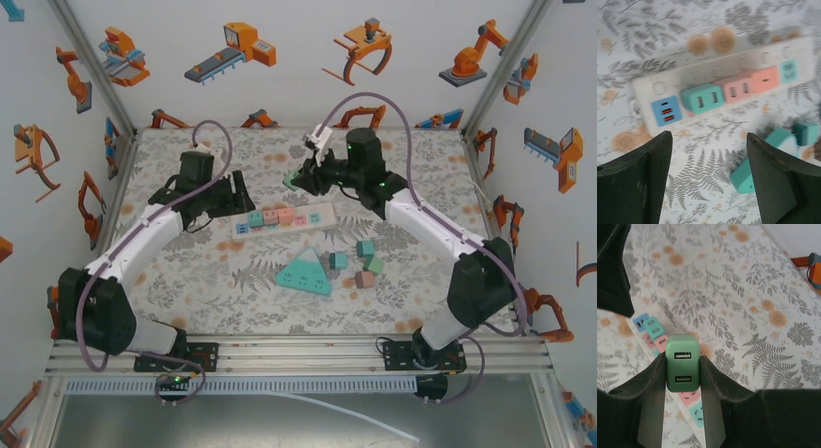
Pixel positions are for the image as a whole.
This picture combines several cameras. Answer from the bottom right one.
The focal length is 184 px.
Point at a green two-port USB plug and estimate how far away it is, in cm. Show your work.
Location: (683, 361)
Edge pixels: (682, 334), (682, 392)
Size in pixels = 392 − 334 = 58 px
Actual size ≈ 4.5 cm
Depth = focal length × actual size / size in pixels = 184 × 4.5 / 58 = 14.3 cm
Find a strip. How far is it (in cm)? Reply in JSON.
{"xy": [692, 399], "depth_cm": 32.7}
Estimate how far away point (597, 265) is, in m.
0.186
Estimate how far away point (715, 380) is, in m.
0.092
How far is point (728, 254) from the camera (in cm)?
49.3
